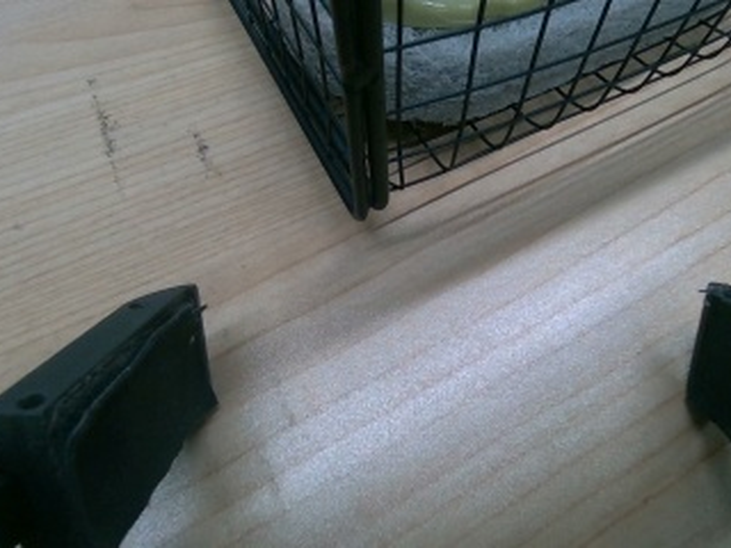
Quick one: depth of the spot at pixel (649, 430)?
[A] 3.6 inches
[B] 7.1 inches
[A] 3.6 inches
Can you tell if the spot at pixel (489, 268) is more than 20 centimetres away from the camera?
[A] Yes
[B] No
[B] No
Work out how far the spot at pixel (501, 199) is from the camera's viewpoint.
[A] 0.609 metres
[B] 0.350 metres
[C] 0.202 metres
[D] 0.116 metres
[D] 0.116 metres
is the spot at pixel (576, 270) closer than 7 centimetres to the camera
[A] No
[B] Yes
[A] No
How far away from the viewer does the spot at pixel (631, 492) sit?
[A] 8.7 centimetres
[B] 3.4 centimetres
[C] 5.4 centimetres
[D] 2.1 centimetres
[A] 8.7 centimetres
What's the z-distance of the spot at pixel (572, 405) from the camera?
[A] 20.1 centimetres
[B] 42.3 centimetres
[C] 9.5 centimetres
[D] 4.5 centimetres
[C] 9.5 centimetres
